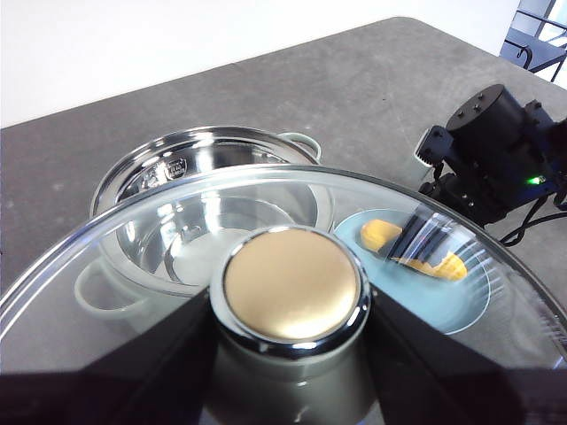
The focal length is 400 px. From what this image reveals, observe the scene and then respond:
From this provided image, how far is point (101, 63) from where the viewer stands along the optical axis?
735 mm

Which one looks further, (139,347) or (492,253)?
(492,253)

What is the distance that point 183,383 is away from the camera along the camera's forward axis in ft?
0.308

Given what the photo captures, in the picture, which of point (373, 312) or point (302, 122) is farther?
point (302, 122)

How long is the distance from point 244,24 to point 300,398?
0.882m

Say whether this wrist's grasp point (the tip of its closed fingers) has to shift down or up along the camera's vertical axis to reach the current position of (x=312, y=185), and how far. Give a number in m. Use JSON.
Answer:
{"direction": "up", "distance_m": 0.040}

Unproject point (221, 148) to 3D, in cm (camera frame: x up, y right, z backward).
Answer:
(7.9, -8.5, -49.2)

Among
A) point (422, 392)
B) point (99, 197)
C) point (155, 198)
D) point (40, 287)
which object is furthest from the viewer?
point (99, 197)

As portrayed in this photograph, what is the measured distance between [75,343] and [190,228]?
66mm

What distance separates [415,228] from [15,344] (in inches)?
6.71

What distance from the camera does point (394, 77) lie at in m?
0.866

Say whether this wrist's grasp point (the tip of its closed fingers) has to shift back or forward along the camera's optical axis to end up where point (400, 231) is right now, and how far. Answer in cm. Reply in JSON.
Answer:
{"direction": "forward", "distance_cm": 6.5}

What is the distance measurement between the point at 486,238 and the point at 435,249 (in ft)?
0.072

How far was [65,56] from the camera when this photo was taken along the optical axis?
69.1 centimetres

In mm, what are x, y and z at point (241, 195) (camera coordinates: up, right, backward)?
(9, -24, -196)

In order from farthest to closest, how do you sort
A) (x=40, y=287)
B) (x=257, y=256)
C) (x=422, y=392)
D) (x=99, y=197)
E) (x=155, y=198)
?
1. (x=99, y=197)
2. (x=155, y=198)
3. (x=40, y=287)
4. (x=257, y=256)
5. (x=422, y=392)

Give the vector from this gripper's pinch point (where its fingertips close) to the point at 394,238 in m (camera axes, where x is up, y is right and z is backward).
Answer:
(0.014, 0.052, -0.066)

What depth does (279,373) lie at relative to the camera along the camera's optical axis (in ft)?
0.303

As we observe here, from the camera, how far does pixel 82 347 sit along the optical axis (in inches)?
6.05

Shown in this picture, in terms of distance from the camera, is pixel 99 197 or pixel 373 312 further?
pixel 99 197

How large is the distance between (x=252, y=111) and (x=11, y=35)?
39.5cm

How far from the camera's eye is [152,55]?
78.2 cm

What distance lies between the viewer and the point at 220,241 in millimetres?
193

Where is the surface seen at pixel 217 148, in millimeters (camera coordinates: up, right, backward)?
(79, -89, -491)

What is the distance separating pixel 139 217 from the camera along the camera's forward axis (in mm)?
182

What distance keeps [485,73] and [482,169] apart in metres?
0.623

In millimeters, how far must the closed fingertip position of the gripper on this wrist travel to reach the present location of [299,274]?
35
